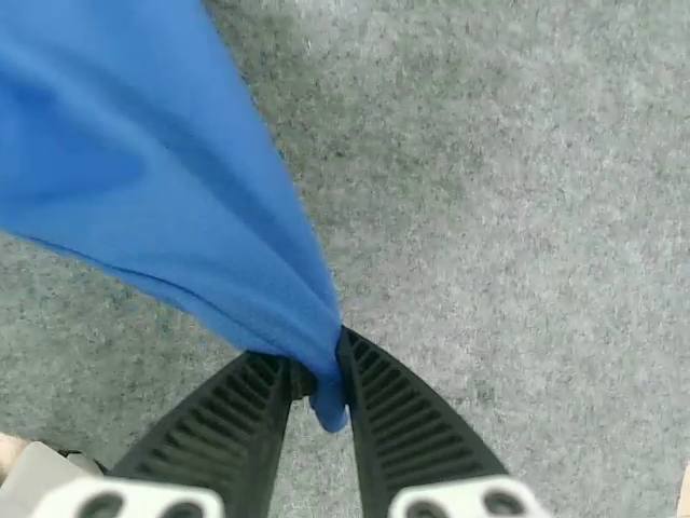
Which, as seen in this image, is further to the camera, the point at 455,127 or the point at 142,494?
the point at 455,127

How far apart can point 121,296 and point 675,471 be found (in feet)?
1.341

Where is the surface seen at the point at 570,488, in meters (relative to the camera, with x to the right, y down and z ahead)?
(0.149, 0.158, 0.337)

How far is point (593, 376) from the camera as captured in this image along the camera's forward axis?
33.4 cm

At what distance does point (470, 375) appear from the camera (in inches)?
11.87

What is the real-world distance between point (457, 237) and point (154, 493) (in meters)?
0.239

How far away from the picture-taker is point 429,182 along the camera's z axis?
0.908 ft

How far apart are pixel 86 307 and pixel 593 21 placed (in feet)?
1.064

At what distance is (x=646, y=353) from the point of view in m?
0.347

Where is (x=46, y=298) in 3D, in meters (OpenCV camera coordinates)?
(-0.137, 0.017, 0.217)

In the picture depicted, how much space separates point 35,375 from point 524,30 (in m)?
0.310

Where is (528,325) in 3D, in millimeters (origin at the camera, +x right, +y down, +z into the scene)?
(111, 42, 312)

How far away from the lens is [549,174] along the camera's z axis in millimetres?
302

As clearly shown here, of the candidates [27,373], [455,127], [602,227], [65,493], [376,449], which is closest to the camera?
[65,493]

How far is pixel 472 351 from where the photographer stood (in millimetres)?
300

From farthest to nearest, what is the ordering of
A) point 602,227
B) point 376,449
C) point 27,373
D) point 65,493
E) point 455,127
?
point 602,227, point 455,127, point 27,373, point 376,449, point 65,493

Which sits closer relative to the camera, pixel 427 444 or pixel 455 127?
pixel 427 444

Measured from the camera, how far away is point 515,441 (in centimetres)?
31.7

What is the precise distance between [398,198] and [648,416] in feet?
0.834

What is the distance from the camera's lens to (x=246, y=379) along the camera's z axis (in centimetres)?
10.9

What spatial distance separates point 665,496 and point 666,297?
0.515ft

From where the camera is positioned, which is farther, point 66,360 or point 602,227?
point 602,227

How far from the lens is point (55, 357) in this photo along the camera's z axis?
0.218 m
